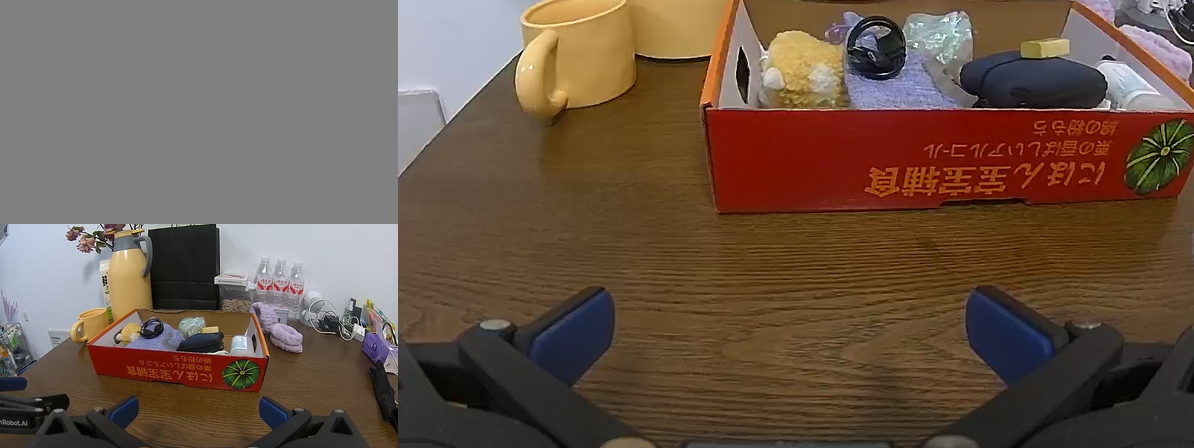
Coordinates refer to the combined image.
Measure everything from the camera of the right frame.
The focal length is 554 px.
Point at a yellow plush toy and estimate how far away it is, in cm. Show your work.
Pixel: (802, 72)
Edges: (762, 70), (843, 70)
Size in pixels = 843 - 762 = 81 px
Real size ≈ 5.3 cm
Distance = focal length × real size / size in pixels = 554 × 5.3 / 81 = 36.2 cm
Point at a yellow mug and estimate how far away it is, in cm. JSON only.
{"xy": [577, 54], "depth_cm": 41.3}
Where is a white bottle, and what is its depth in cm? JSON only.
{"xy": [1131, 90], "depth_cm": 31.8}
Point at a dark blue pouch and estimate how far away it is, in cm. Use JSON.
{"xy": [1036, 81], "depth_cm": 31.1}
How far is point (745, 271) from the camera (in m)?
0.283
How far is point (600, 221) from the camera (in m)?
0.317
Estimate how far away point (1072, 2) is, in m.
0.471
